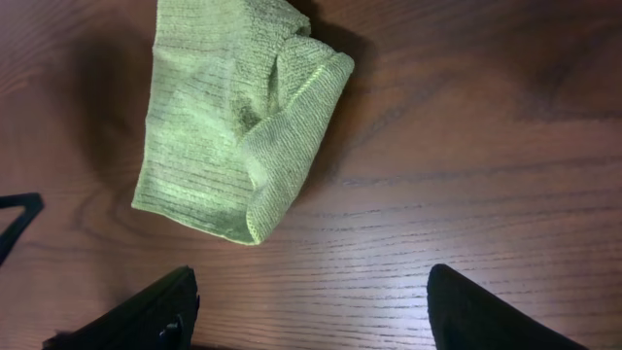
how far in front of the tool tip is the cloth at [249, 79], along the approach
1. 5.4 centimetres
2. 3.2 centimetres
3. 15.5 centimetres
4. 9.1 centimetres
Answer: 3
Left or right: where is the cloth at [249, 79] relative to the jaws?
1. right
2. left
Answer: 2
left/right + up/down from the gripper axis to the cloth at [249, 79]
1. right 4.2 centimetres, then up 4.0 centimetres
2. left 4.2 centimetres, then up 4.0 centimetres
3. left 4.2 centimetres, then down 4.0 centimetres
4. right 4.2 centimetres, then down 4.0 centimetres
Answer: 2
